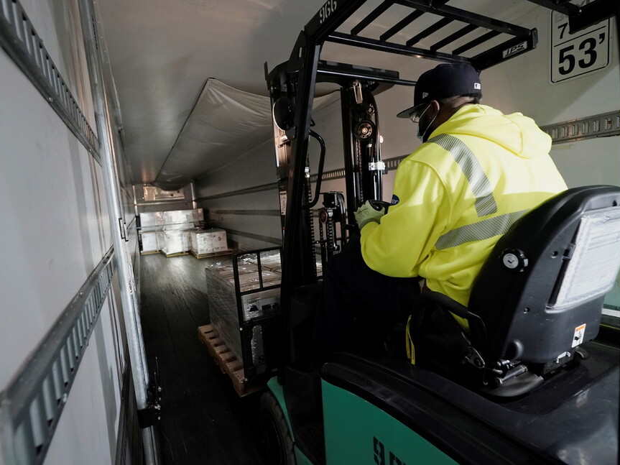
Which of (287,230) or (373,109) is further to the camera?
(373,109)

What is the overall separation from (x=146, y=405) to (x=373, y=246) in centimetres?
128

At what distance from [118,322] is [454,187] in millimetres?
2204

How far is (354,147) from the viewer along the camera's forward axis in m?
2.71

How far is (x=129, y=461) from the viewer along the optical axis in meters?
1.63

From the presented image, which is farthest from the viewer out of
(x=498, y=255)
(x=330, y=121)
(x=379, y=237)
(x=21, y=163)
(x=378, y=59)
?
(x=330, y=121)

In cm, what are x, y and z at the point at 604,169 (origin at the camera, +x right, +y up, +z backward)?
(214, 46, -246)

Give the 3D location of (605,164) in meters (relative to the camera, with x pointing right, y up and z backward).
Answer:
(2.14, 0.49, -2.45)

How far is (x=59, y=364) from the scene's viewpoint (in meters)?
0.70

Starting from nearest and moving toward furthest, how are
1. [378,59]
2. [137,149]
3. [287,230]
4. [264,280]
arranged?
[287,230], [264,280], [378,59], [137,149]

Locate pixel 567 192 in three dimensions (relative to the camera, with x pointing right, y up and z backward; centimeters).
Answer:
(85, 13, -111)

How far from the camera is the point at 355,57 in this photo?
384 centimetres

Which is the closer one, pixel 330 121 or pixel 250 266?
pixel 250 266

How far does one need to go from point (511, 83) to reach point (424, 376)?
2907mm

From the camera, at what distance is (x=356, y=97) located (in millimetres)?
2539

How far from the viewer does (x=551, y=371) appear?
4.17 feet

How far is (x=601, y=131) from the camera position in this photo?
2.45 m

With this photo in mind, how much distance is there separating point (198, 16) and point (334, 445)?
326 cm

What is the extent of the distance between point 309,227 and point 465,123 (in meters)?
1.44

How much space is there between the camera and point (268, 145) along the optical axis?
876cm

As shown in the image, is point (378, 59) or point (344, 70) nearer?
point (344, 70)

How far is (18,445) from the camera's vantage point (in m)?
0.45

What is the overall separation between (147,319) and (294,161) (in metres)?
4.31
